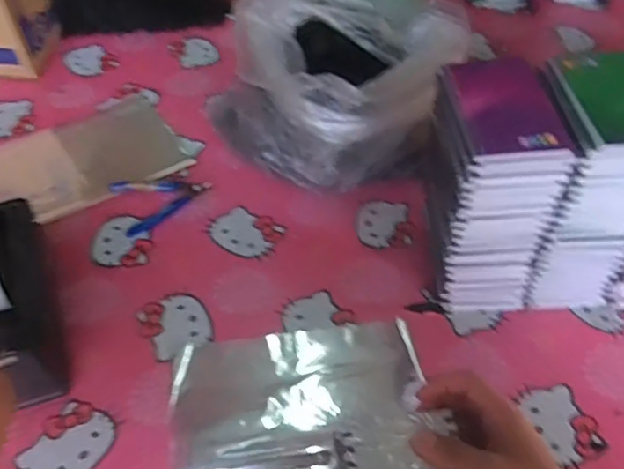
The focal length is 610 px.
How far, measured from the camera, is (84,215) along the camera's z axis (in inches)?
30.85

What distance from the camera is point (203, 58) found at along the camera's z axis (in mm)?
999

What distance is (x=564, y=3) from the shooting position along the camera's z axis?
113.1 cm

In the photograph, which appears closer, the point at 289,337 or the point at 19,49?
the point at 289,337

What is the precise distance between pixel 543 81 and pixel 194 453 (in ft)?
1.568

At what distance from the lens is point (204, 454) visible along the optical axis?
0.584 m

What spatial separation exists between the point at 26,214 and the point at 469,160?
1.566ft

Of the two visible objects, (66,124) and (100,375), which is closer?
(100,375)

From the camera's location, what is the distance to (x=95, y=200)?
0.817 meters

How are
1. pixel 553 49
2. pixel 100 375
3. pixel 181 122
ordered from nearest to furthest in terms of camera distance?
pixel 100 375
pixel 181 122
pixel 553 49

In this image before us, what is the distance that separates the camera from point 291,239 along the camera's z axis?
0.760 metres

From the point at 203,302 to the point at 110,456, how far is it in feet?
0.603

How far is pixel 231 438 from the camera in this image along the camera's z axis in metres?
0.593

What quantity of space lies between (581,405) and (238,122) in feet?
1.704

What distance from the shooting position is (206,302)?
0.696m

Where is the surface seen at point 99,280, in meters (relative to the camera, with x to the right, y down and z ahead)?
(-0.244, 0.053, 0.715)

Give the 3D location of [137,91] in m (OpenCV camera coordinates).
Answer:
(-0.268, -0.220, 0.950)

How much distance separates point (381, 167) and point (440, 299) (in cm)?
19.3

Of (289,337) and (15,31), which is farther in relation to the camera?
(15,31)

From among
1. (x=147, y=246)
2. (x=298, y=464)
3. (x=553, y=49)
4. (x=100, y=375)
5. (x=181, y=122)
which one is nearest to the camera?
(x=298, y=464)

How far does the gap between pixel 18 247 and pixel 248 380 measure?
0.917 feet

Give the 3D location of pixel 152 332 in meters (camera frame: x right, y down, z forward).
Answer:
(-0.172, 0.106, 0.671)

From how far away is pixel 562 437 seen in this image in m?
0.598
